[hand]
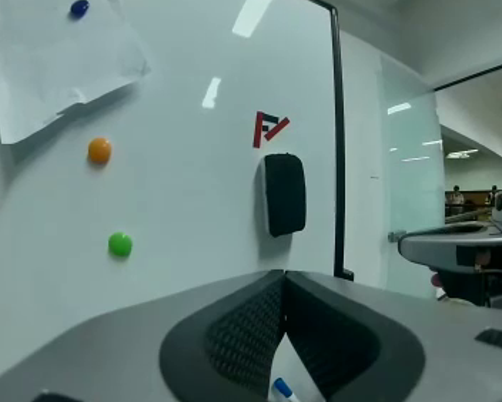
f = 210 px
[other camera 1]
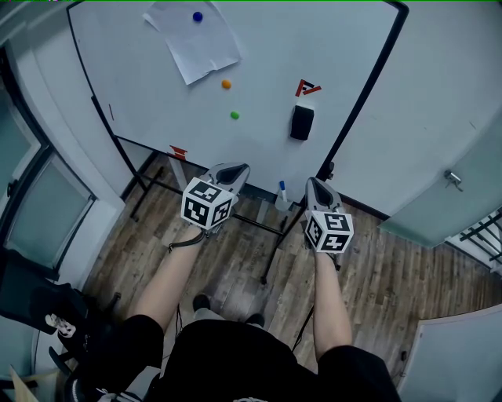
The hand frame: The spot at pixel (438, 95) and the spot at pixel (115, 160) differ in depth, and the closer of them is the spot at pixel (115, 160).
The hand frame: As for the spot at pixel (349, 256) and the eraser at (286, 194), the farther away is the spot at pixel (349, 256).
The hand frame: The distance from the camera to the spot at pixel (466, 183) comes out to 1.85 metres.
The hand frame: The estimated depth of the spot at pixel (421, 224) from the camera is 1.50 metres.
